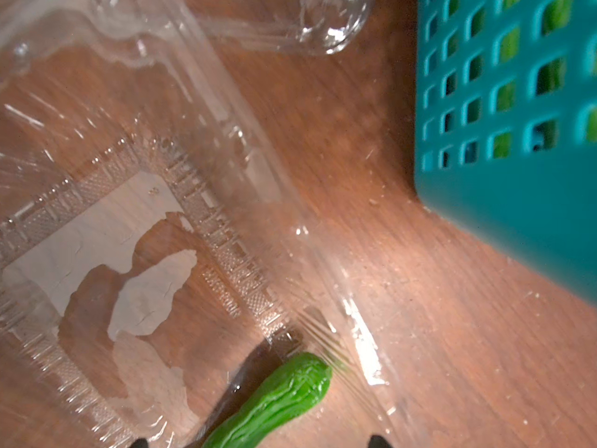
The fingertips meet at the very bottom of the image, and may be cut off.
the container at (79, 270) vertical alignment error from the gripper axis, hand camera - 2.7 centimetres up
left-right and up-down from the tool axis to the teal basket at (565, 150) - 6.2 centimetres right and 7.9 centimetres up
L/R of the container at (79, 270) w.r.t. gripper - left
